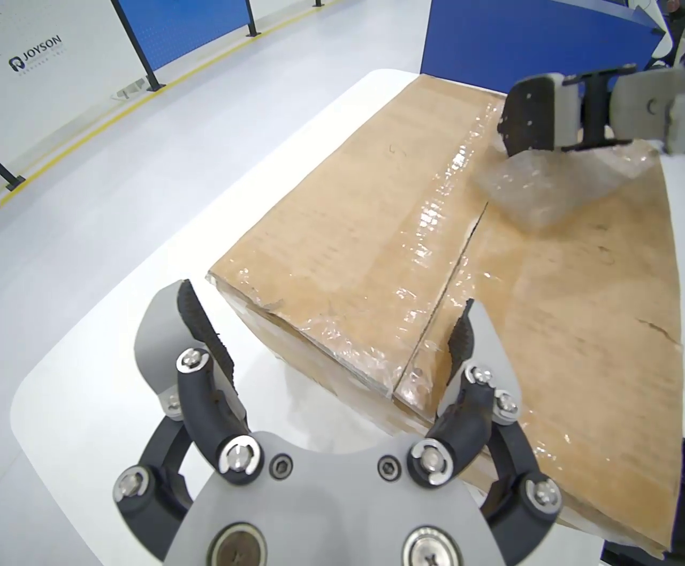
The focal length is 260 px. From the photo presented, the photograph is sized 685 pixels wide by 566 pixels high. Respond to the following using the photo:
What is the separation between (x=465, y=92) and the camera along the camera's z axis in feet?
0.834

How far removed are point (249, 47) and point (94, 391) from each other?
12.247 ft

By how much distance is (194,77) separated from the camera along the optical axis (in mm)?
2330

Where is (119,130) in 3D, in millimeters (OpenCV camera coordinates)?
(-1686, -1256, 1900)

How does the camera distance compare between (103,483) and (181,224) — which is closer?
(103,483)

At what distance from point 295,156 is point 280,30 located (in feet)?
12.625

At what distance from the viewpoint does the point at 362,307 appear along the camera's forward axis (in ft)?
0.414

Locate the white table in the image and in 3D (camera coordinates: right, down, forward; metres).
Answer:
(133, 278), at (-0.277, -0.015, 0.346)

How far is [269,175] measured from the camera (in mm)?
451

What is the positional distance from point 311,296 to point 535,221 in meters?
0.147

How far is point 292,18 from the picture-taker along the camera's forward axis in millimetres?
3189

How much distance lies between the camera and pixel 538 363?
0.112 meters

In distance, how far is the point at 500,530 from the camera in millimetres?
61

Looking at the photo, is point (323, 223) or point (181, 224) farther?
point (181, 224)

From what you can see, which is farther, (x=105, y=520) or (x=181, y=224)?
(x=181, y=224)

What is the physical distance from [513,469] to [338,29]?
415.2cm

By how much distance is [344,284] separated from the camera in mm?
133

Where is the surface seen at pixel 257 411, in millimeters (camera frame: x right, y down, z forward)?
(-77, 124, 257)
